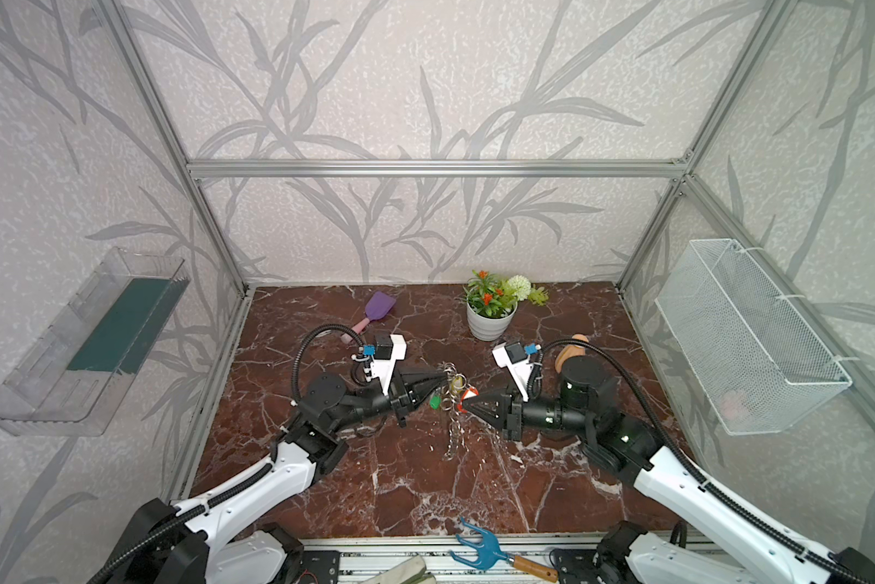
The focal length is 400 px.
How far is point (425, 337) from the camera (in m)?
1.109
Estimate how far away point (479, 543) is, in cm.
78.9
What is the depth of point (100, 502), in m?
0.731
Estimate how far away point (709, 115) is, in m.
0.874
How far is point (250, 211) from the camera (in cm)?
106.9
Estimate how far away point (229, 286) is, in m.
1.226
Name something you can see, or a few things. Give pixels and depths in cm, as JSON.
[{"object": "purple pink toy spatula", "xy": [379, 304], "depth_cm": 117.5}, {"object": "white pot with flowers", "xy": [491, 304], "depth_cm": 99.2}, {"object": "white wire mesh basket", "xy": [774, 379], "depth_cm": 61.7}]
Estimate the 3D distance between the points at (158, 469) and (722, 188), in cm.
139.0
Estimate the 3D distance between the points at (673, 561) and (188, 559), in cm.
63.3
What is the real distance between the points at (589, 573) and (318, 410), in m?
0.601
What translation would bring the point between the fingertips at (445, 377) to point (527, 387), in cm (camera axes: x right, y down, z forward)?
11.7, 0.5, -6.7
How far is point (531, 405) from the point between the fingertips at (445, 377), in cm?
14.3
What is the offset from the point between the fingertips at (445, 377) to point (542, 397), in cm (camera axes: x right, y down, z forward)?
14.5, 2.4, -5.3
